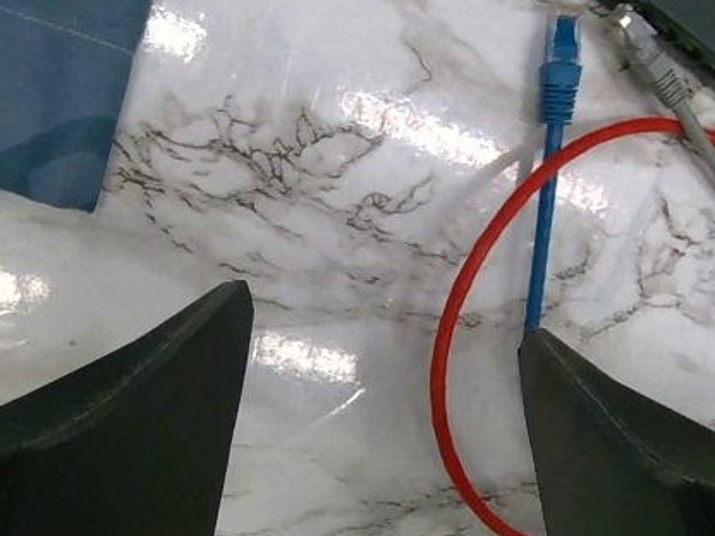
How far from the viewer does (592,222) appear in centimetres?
26.8

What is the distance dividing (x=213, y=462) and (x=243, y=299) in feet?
0.13

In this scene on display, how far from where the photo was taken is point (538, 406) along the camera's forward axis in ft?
0.43

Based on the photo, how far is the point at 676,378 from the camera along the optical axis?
0.30 metres

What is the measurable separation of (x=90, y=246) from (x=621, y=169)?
0.20 meters

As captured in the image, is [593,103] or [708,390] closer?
[593,103]

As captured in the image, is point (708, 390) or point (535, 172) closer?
point (535, 172)

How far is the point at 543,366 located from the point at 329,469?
15.1cm

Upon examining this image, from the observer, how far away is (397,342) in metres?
0.26

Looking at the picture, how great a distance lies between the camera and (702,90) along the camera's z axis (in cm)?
27.0

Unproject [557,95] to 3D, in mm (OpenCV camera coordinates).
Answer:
(73, -63, 239)

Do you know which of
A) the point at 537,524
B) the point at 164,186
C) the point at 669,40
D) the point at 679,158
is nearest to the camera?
the point at 164,186

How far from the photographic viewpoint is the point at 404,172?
9.53 inches

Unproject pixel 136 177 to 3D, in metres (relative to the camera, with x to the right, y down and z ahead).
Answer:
(-0.070, -0.029, 0.218)

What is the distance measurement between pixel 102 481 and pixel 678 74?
265 millimetres

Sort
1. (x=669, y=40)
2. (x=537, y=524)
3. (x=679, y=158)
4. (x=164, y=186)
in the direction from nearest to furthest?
(x=164, y=186)
(x=669, y=40)
(x=679, y=158)
(x=537, y=524)

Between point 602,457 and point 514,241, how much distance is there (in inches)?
6.95

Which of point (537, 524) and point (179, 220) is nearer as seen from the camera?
point (179, 220)

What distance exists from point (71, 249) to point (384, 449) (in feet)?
0.44

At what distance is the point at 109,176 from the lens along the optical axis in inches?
8.50

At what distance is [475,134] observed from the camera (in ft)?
0.81

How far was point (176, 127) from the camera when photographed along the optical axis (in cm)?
21.8

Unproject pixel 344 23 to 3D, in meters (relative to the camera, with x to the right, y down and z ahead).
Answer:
(-0.004, -0.082, 0.225)
